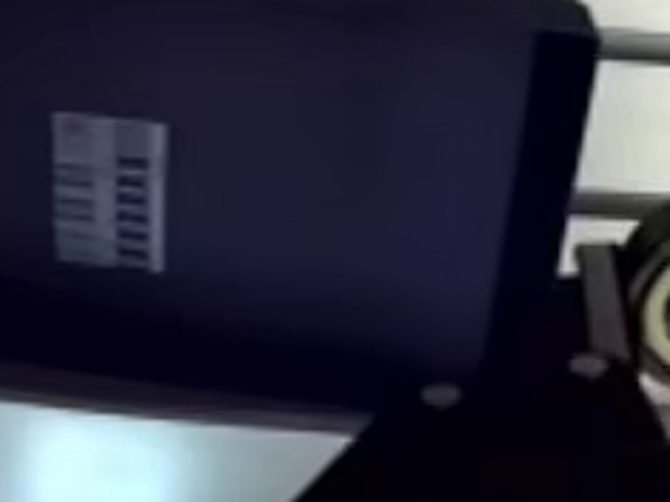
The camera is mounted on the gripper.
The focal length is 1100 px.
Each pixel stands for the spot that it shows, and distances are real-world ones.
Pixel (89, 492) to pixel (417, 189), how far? 6.6 in
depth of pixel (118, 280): 13.5 in
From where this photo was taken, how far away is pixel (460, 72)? 11.8 in
